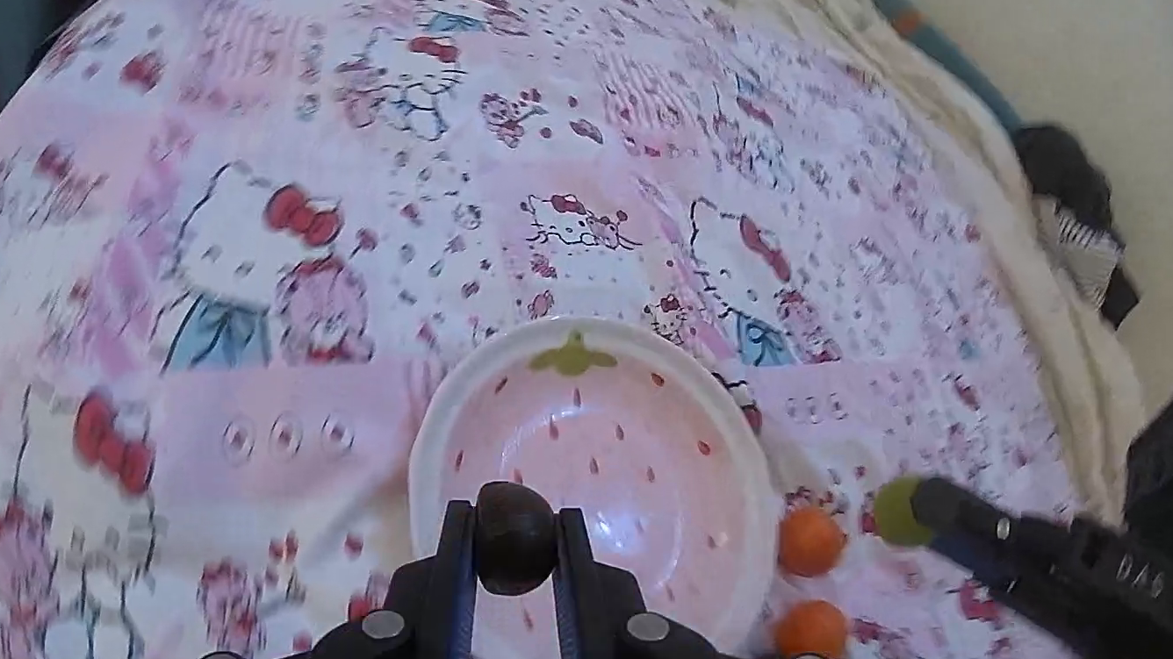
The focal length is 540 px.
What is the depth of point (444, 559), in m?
0.097
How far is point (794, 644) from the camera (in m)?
0.242
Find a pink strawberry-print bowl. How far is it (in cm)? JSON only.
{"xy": [694, 437], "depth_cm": 29.9}
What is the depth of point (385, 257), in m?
0.275
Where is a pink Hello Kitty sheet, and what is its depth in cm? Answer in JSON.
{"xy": [263, 313], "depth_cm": 23.0}
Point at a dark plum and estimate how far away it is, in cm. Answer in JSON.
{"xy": [513, 548], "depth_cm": 11.1}
